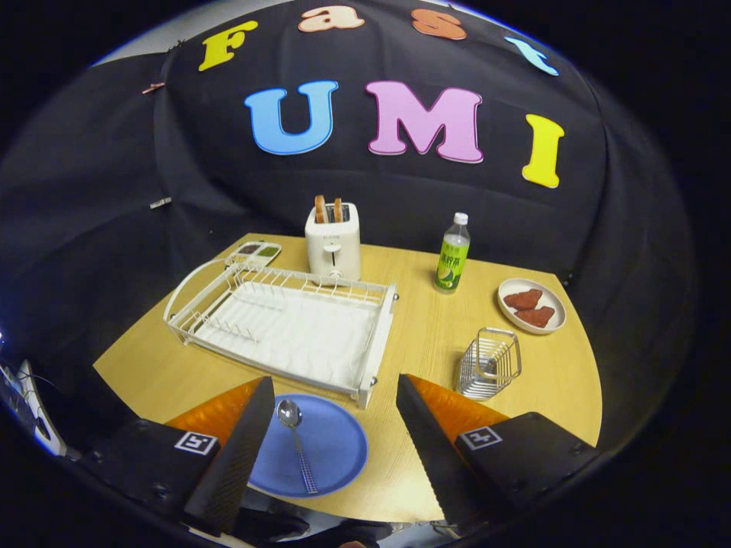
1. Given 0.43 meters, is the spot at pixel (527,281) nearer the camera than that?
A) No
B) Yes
A
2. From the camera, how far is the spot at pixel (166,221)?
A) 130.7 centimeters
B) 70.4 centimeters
B
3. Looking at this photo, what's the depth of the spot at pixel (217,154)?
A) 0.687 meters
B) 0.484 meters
A
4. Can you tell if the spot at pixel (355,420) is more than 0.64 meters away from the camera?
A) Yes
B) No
B
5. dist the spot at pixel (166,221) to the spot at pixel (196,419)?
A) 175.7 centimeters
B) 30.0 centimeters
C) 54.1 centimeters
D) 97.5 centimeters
D
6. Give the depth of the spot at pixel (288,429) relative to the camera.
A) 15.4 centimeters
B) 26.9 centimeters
B
